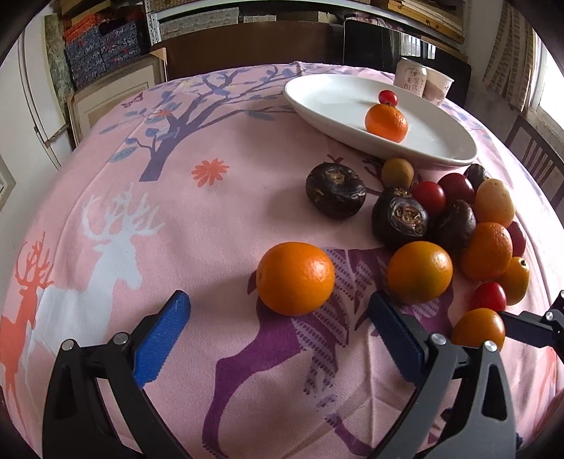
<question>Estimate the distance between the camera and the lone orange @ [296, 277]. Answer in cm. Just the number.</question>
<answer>8.9</answer>
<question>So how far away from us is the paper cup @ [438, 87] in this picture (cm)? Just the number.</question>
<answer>28.0</answer>
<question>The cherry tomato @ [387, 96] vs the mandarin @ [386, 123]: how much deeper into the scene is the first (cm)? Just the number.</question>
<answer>7.9</answer>
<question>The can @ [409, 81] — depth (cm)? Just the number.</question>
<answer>28.8</answer>
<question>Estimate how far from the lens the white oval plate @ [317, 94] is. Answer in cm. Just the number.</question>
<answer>25.8</answer>
